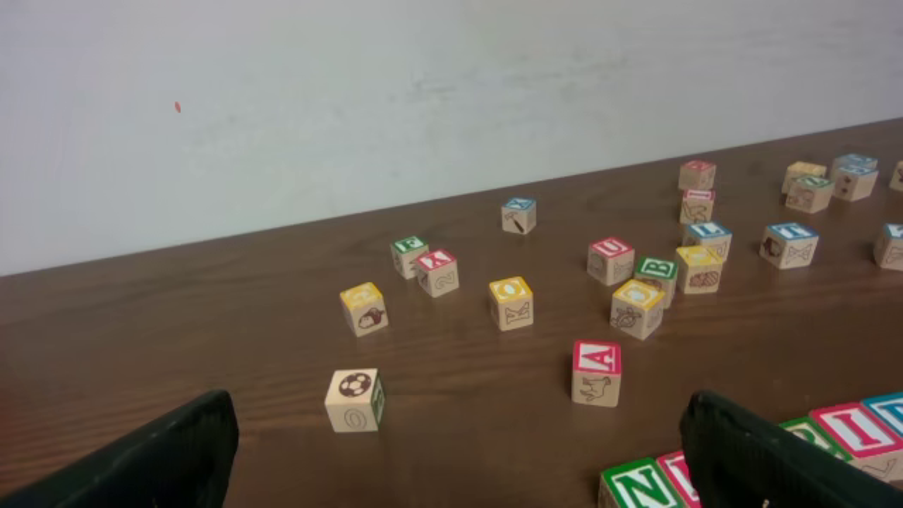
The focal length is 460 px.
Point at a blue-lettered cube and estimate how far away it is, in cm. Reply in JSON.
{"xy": [710, 234], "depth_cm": 42.0}
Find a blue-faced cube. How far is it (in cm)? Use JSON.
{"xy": [788, 240], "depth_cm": 39.8}
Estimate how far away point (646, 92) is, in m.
0.624
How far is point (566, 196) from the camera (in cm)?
60.0
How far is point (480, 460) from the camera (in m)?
0.280
